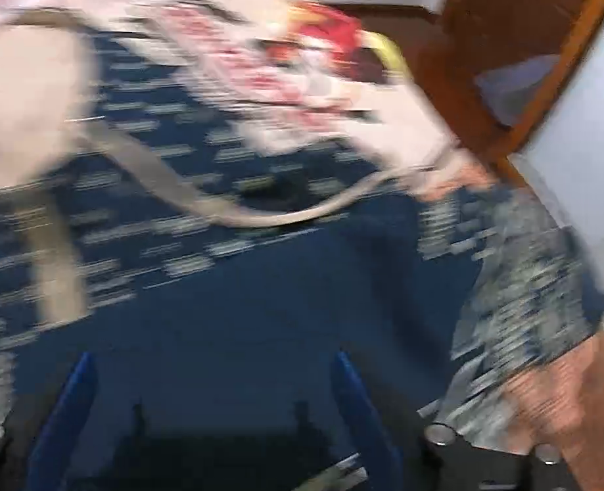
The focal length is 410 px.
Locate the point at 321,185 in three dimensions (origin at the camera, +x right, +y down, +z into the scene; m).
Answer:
(0.013, -0.039, 0.259)

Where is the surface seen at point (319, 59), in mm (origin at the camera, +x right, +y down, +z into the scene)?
(25, -189, 384)

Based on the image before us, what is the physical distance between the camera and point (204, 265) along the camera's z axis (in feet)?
0.753

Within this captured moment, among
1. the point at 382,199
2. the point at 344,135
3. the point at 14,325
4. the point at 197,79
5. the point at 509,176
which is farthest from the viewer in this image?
the point at 509,176

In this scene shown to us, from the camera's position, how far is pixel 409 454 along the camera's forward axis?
7.5cm

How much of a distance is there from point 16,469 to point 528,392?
27.5cm

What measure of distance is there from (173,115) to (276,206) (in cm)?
9.0

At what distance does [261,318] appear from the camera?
222 mm

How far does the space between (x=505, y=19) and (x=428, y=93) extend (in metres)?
0.668

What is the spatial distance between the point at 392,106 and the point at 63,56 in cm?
30.3

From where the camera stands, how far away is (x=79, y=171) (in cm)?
19.8

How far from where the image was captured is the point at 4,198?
0.600ft

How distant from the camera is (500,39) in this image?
64.38 inches

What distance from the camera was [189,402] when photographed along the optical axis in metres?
0.193

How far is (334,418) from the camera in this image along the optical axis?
0.200m

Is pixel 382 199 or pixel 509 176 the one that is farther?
pixel 509 176

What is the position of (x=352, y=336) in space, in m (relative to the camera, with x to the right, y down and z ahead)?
(0.030, 0.051, 0.225)

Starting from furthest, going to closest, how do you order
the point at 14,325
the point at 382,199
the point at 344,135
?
the point at 344,135 > the point at 382,199 > the point at 14,325

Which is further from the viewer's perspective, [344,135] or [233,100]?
[344,135]

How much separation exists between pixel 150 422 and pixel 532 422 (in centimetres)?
23.7

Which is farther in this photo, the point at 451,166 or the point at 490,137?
the point at 490,137

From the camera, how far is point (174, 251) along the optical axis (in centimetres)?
22.7

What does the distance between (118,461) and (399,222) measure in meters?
0.225
